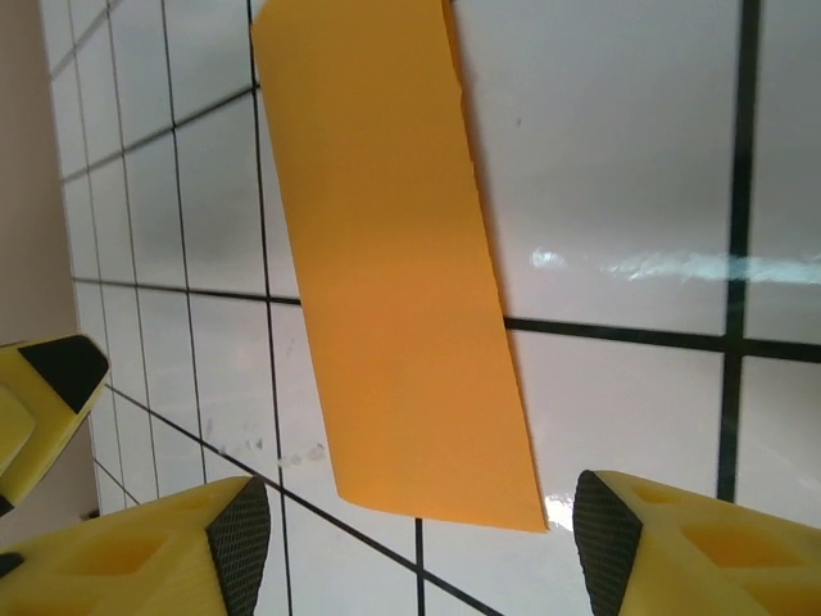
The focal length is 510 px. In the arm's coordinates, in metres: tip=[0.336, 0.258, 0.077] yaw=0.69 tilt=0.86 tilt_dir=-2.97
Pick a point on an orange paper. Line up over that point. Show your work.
Orange paper: at (426, 424)
Going straight down, the gripper lands at: (588, 422)
Error right in the picture: about -0.062 m
Error up in the picture: about -0.012 m
Picture right, in the arm's axes = (cos(yaw), sin(yaw)) = (cos(0.69), sin(0.69)) = (0.771, 0.637)
Picture up, in the arm's axes = (-sin(yaw), cos(yaw)) = (-0.637, 0.771)
Move = error right * picture right + error up * picture up = -0.062 * (0.771, 0.637) + (-0.012) * (-0.637, 0.771) = (-0.040, -0.049) m
Target = tip + move = (0.336, 0.258) + (-0.040, -0.049) = (0.296, 0.209) m
Distance to move = sqrt((-0.040)^2 + (-0.049)^2) = 0.063 m
Lined up before the move (within 0.02 m)? 0.063 >= 0.02, so no
